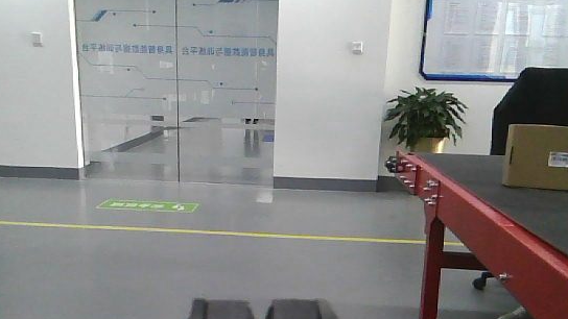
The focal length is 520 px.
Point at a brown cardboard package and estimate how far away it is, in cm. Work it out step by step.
Location: (548, 156)
Endpoints: (547, 187), (552, 126)
Span in pixels = √((552 − 547)² + (187 − 126)²) = 61 px
Actual span ≈ 14.6 cm
Depth = focal length × actual span / span in pixels = 520 × 14.6 / 61 = 124.5 cm
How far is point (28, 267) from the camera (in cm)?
262.9
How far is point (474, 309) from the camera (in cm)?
227.5
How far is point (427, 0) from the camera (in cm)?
431.1
